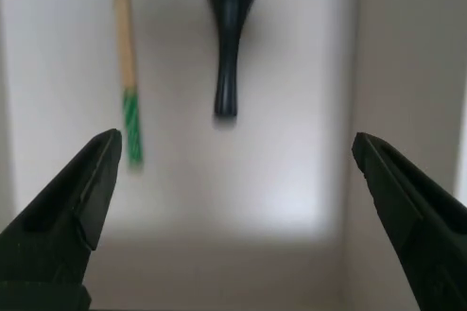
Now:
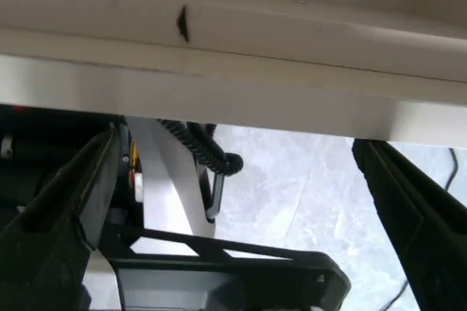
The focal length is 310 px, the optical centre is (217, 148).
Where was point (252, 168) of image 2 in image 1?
out of view
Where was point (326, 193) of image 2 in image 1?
out of view
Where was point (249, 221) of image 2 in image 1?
out of view
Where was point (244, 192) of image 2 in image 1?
out of view
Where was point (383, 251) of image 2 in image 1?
out of view
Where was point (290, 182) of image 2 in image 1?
out of view
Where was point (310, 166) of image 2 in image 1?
out of view
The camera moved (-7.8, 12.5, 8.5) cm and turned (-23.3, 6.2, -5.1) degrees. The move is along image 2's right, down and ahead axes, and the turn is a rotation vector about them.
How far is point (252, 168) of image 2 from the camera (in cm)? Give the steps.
Match in image 1: out of view, so can't triangulate
Estimated depth ≈ 87.6 cm
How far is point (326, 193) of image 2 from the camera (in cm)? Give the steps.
Match in image 1: out of view, so can't triangulate
Estimated depth ≈ 92.6 cm
